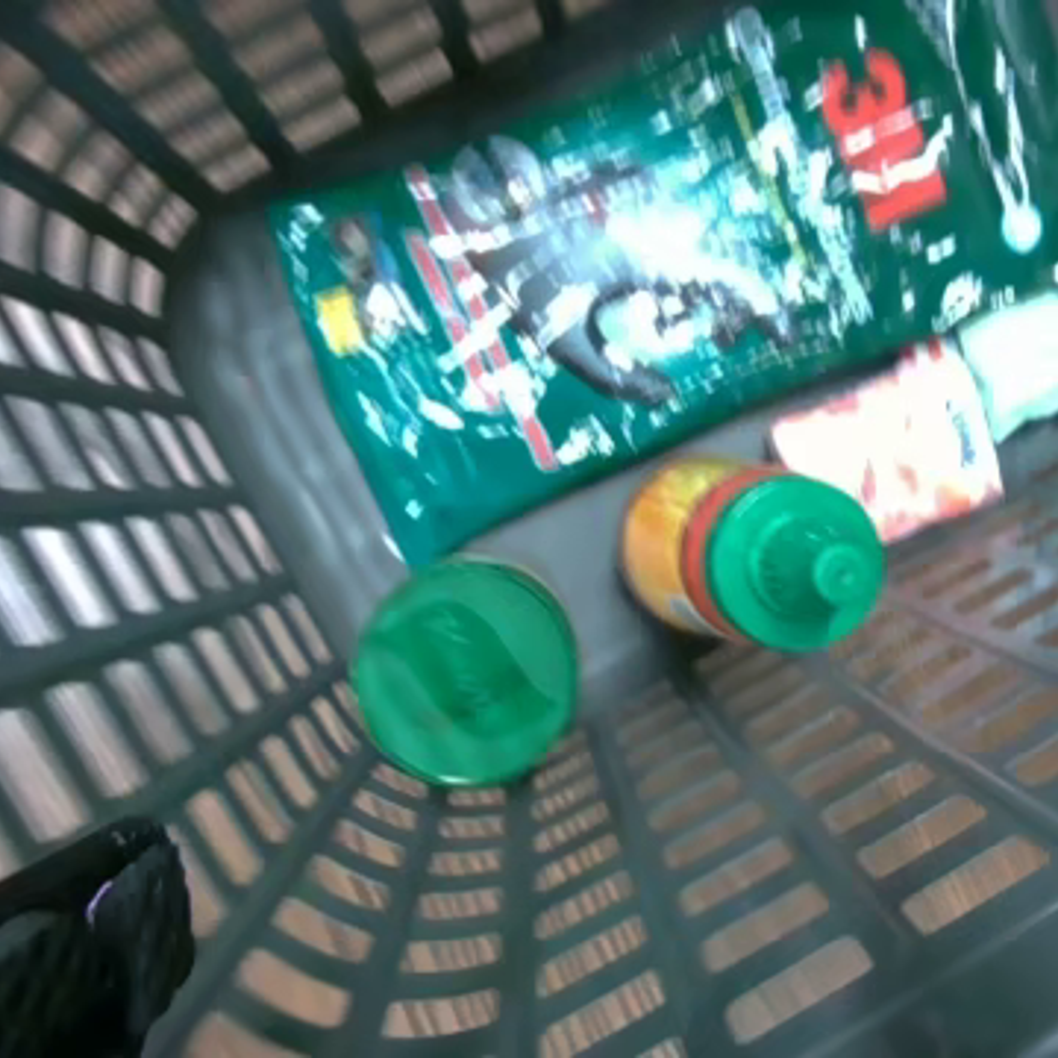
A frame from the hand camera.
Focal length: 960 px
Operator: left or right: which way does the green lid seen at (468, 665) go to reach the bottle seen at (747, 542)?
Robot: right
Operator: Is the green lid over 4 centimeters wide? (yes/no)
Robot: yes
